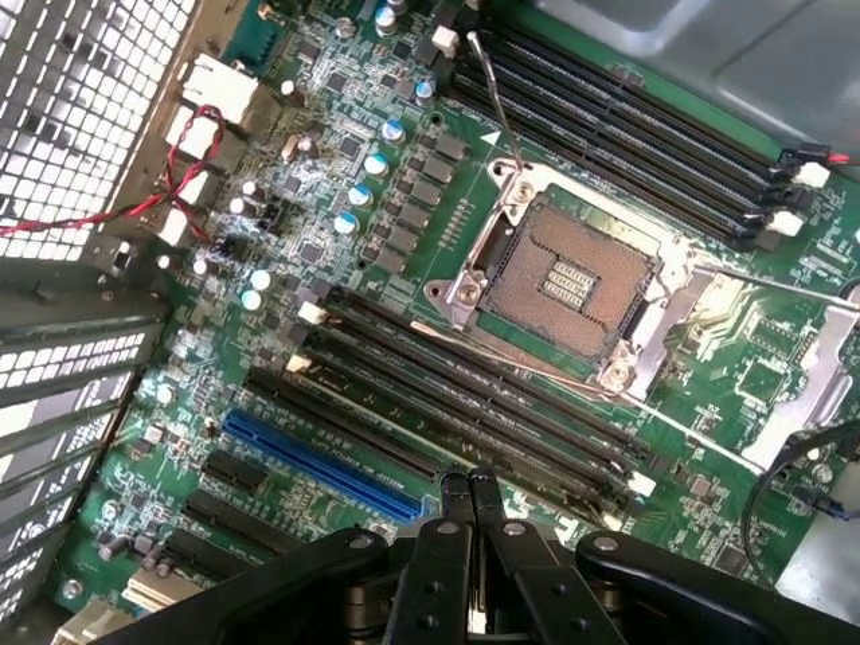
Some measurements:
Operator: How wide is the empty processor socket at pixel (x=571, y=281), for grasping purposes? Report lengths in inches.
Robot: It measures about 2.3 inches.
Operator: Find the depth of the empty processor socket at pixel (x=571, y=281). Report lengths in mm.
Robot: I'd say 218 millimeters.
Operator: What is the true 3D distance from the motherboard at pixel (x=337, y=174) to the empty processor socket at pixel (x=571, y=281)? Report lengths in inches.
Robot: Just about 4.2 inches.
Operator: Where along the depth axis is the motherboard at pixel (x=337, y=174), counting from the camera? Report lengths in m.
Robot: 0.217 meters or so.
